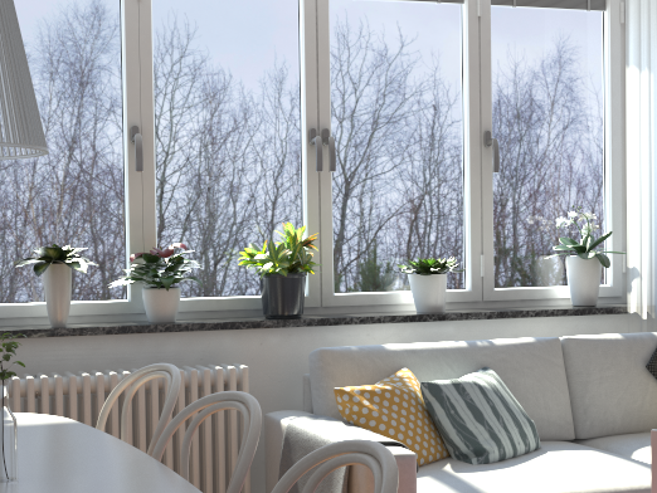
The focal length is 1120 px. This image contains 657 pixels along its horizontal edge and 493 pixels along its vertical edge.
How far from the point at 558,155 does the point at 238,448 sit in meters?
2.06

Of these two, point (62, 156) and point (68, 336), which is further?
point (62, 156)

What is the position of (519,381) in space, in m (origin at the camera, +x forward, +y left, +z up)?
(4.34, -0.73, -0.52)

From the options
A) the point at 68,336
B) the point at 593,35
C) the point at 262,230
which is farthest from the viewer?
the point at 593,35

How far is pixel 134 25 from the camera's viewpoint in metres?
4.40

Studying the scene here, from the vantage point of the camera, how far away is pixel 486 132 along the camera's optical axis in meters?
4.98

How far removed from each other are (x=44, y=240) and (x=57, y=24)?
33.5 inches

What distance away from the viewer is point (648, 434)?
176 inches

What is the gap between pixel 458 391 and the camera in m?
3.95

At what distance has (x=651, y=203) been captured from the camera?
4953mm

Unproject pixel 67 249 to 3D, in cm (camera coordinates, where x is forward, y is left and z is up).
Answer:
(407, 97, -1)

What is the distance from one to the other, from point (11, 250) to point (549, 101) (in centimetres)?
248

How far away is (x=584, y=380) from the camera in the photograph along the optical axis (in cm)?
447

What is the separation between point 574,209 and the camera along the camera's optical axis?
5200 mm

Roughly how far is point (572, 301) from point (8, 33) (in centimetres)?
375

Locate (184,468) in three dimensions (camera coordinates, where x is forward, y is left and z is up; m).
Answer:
(2.32, 0.30, -0.47)

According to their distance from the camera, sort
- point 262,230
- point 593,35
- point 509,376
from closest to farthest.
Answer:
point 509,376, point 262,230, point 593,35

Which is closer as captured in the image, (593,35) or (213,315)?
(213,315)

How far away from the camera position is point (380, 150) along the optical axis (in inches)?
191

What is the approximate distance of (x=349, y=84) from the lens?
479 cm

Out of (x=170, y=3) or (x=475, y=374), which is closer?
(x=475, y=374)

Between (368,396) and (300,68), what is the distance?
1553mm

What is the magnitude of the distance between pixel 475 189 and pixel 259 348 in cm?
127
